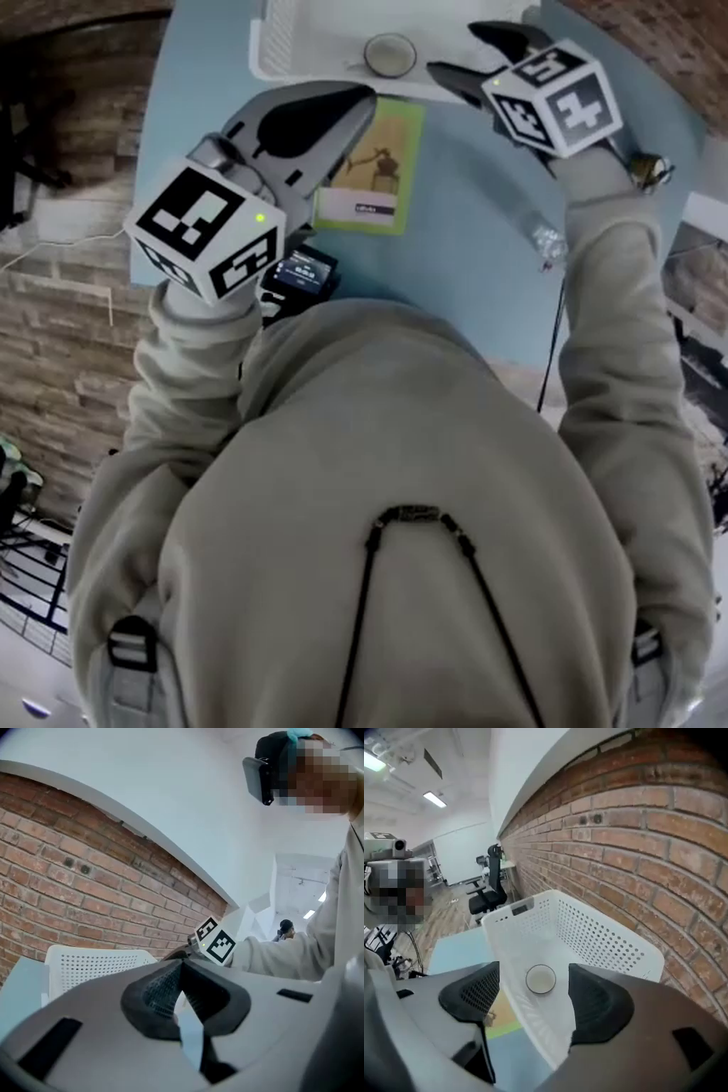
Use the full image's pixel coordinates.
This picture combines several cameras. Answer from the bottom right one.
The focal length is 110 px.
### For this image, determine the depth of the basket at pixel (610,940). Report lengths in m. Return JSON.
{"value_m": 0.244}

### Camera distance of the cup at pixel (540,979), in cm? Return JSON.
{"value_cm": 32.0}

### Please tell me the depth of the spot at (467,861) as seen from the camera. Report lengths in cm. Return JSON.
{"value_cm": 307.9}

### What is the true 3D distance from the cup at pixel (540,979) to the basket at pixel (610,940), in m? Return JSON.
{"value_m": 0.245}

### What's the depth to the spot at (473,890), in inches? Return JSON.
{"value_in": 41.1}

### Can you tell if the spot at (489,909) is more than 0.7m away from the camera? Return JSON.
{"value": true}

